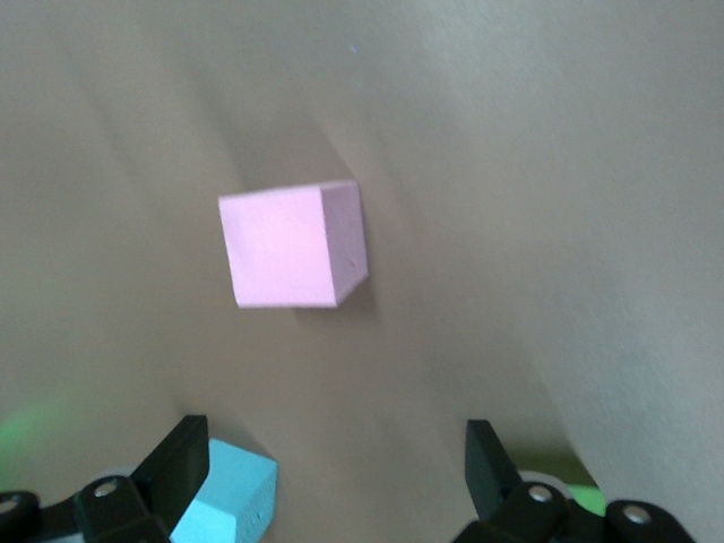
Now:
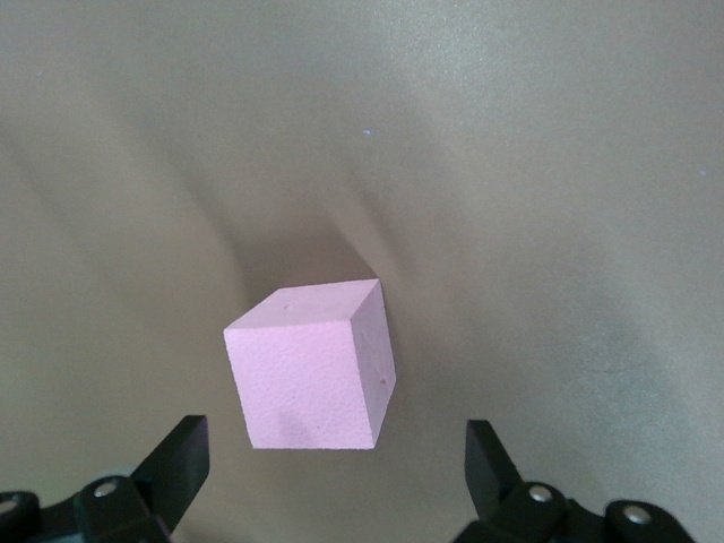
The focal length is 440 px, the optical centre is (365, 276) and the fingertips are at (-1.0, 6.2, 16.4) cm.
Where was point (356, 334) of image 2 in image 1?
[327, 205]
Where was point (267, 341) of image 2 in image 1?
[253, 207]
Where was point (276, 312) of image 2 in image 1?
[264, 192]
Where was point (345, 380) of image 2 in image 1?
[314, 243]
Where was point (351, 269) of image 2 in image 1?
[334, 172]
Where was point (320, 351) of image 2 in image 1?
[295, 216]
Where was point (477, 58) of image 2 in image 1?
out of view
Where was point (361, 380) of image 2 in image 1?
[327, 243]
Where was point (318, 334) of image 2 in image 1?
[294, 201]
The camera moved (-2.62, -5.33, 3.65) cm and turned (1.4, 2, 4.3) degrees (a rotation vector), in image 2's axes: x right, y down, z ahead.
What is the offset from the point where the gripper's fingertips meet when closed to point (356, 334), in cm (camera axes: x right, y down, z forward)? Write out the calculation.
Match in image 1: (327, 205)
Lens distortion: small
Without the rotation = (327, 205) rotated by (-1.4, -2, -4.3) degrees = (307, 219)
Parallax in y = 219 - 334 = -115 px
Pixels from centre = 219 - 276 = -57 px
Depth = (focal length * move down - pixels from centre * move ahead) / parallax = (440 * (-5.33) - (-57) * 3.65) / (-115) = (-2345.2 - (-208.05)) / (-115) = -2137.15 / (-115) = 18.6 cm
Right of the camera = (x - centre x) * depth / focal length = (356 - 365) * 18.6 / 440 = -0.4 cm
Down from the camera = (y - centre y) * depth / focal length = (334 - 276) * 18.6 / 440 = 2.5 cm
From the fingertips = (right, down, depth) - fingertips = (-0.4, 2.5, 18.6) - (-1.0, 6.2, 16.4) = (0.6, -3.7, 2.2) cm
Is that point where the fingertips would close? no
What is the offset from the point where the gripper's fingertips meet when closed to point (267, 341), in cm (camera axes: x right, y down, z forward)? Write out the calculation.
Match in image 1: (253, 207)
Lens distortion: small
Without the rotation = (253, 207) rotated by (-1.4, -2, -4.3) degrees = (232, 227)
Parallax in y = 227 - 341 = -114 px
Pixels from centre = 227 - 276 = -49 px
Depth = (focal length * move down - pixels from centre * move ahead) / parallax = (440 * (-5.33) - (-49) * 3.65) / (-114) = (-2345.2 - (-178.85)) / (-114) = -2166.35 / (-114) = 19.0 cm
Right of the camera = (x - centre x) * depth / focal length = (267 - 365) * 19.0 / 440 = -4.2 cm
Down from the camera = (y - centre y) * depth / focal length = (341 - 276) * 19.0 / 440 = 2.8 cm
From the fingertips = (right, down, depth) - fingertips = (-4.2, 2.8, 19.0) - (-1.0, 6.2, 16.4) = (-3.2, -3.4, 2.6) cm
Is that point where the fingertips would close? no
